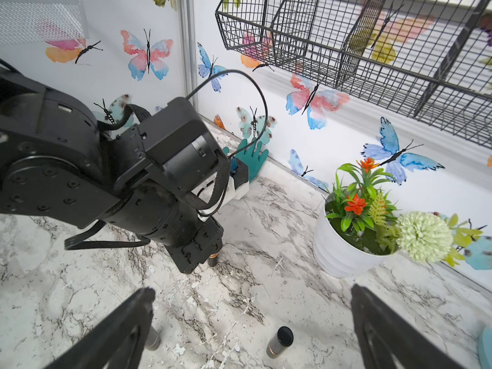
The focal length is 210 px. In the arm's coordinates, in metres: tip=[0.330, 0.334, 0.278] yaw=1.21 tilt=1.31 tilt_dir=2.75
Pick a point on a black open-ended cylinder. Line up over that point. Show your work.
Black open-ended cylinder: at (279, 341)
Going straight down, the gripper lands: below the picture
Gap right in the picture ~ 0.061 m
Gap up in the picture ~ 0.029 m
Picture right, in the arm's axes = (cos(yaw), sin(yaw)) = (cos(1.21), sin(1.21)) = (0.353, 0.936)
Picture up, in the arm's axes = (-sin(yaw), cos(yaw)) = (-0.936, 0.353)
Move = gap right * picture right + gap up * picture up = 0.061 * (0.353, 0.936) + 0.029 * (-0.936, 0.353) = (-0.006, 0.067) m
Goal = tip + move = (0.330, 0.334) + (-0.006, 0.067) = (0.324, 0.401) m
Length of the move = sqrt((-0.006)**2 + 0.067**2) = 0.067 m
Lined up already (within 0.02 m)? 0.067 >= 0.02, so no
